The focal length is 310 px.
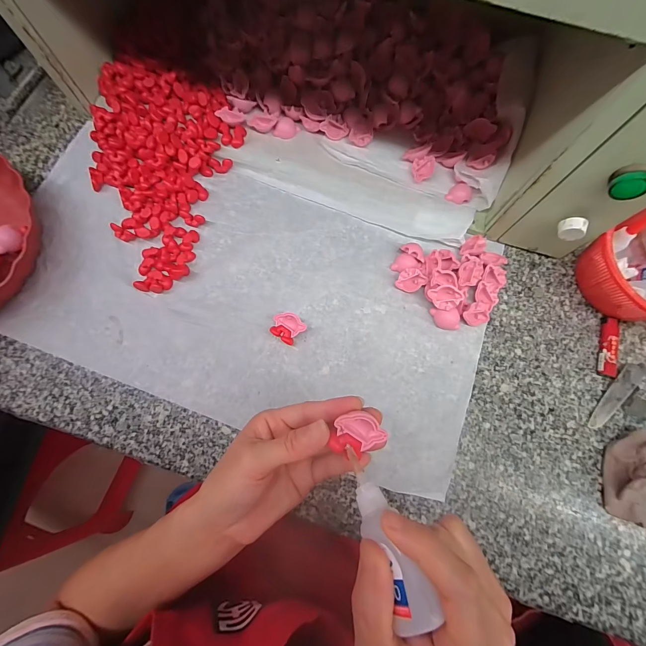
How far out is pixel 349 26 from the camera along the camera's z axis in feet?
1.35

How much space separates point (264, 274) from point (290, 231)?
0.221ft

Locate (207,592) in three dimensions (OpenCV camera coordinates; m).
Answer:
(-0.107, 0.250, 0.289)

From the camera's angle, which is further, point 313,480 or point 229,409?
point 229,409

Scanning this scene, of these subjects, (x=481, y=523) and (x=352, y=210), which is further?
(x=352, y=210)

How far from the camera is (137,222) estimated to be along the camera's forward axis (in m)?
0.39

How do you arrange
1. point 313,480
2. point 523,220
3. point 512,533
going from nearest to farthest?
point 313,480 → point 512,533 → point 523,220

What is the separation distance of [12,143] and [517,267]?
706 mm

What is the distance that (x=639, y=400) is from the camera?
37.1 cm

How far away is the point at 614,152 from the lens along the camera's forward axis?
0.26m

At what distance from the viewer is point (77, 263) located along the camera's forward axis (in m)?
0.38

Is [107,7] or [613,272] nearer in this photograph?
[613,272]

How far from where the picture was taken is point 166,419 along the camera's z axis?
1.121 feet

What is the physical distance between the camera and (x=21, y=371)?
34.8 centimetres

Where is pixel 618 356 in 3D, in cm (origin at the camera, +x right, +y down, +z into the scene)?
(36.2, 4.1, 38.1)

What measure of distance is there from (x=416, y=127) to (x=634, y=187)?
25.9cm

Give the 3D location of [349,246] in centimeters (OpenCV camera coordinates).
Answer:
(3.4, -10.0, 40.4)

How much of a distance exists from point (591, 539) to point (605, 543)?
15 mm

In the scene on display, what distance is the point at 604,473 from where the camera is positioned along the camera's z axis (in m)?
0.35

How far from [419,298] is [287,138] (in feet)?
0.92

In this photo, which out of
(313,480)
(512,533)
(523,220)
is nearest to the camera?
(313,480)

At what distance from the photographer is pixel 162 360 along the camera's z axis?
0.36m

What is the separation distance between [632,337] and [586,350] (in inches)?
2.63
